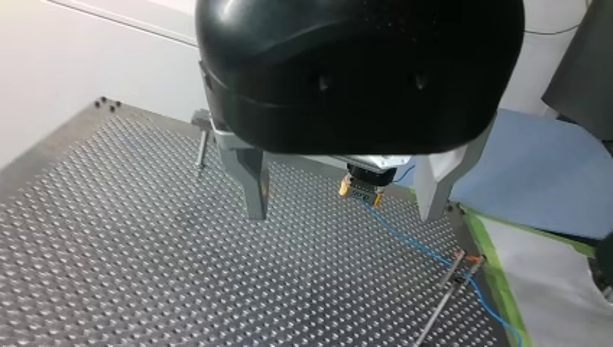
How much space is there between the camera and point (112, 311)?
1.652ft

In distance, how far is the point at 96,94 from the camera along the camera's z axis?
1.380 meters

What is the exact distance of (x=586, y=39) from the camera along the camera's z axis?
1.357 meters

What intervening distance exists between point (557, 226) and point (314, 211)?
627mm

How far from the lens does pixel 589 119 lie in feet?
4.478

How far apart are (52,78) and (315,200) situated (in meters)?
1.021

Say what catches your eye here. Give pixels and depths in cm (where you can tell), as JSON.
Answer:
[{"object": "thin post", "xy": [456, 262], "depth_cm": 52.5}, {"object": "blue cable", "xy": [411, 242]}]

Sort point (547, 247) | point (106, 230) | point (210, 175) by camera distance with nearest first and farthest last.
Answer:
point (106, 230)
point (210, 175)
point (547, 247)

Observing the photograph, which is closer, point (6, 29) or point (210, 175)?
point (210, 175)

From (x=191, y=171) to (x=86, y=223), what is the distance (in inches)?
8.76

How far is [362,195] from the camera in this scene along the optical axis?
2.252ft

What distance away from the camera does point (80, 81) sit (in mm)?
1360

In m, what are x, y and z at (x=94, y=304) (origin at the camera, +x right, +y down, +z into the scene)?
(-0.248, 0.134, 0.504)

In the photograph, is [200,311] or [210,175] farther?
[210,175]

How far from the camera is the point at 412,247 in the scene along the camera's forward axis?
80.0 centimetres

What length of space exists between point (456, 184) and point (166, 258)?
73.2 centimetres

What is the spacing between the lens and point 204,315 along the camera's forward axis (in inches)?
21.13

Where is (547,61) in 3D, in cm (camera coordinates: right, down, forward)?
(79.5, -42.4, 148.8)
